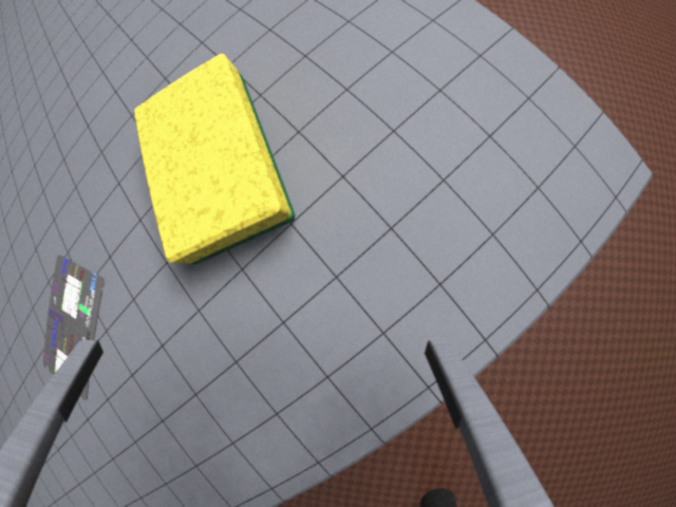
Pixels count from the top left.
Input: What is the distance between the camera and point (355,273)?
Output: I'd estimate 150 mm.
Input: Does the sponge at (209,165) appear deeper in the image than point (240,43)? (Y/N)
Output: N
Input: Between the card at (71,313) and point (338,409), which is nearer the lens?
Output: Looks like point (338,409).
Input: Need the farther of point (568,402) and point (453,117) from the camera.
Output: That's point (568,402).
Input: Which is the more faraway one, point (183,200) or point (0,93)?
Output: Point (0,93).
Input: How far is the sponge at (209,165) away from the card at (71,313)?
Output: Around 144 mm.
